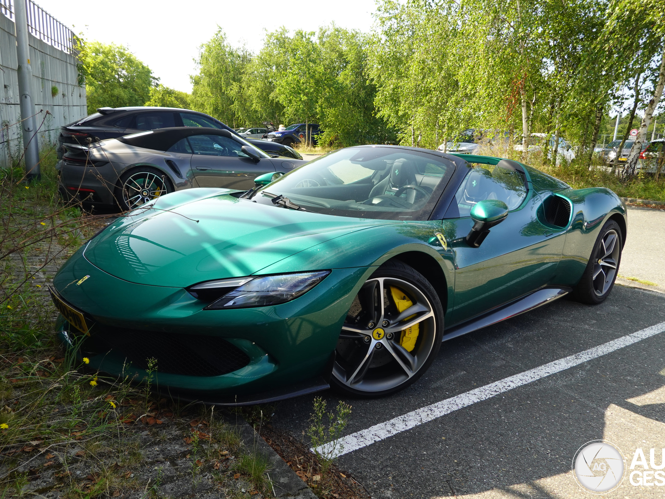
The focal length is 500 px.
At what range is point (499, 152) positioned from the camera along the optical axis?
46.5 feet

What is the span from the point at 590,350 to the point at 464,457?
1706 millimetres

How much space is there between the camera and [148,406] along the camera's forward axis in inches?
85.5

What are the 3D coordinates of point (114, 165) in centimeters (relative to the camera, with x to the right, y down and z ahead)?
(-270, -103, 617)

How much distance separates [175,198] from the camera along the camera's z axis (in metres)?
3.43

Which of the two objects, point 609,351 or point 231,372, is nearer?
point 231,372

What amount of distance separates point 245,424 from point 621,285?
4.30 m

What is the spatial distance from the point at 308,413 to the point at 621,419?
5.24 feet

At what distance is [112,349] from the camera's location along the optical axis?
222 centimetres

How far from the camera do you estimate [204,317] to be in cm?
204

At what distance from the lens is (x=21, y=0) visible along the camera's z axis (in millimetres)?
7782

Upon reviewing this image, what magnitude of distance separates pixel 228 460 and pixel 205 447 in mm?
124

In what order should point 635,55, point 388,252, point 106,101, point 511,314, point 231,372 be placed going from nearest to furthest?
point 231,372, point 388,252, point 511,314, point 635,55, point 106,101

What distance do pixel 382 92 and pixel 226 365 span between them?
25640 millimetres

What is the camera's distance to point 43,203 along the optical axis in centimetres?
587

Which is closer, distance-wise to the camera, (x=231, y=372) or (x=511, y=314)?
(x=231, y=372)

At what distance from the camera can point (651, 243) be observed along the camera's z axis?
285 inches

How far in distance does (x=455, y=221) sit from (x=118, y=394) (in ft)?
6.62

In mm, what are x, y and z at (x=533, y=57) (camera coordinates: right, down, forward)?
(5225, -5001, 12974)

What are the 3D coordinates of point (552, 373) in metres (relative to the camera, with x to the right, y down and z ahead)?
(1.33, 0.75, 3.02)

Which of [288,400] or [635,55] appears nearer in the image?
[288,400]

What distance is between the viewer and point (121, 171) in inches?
244

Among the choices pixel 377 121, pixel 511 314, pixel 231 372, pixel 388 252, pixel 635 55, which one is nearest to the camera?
pixel 231 372
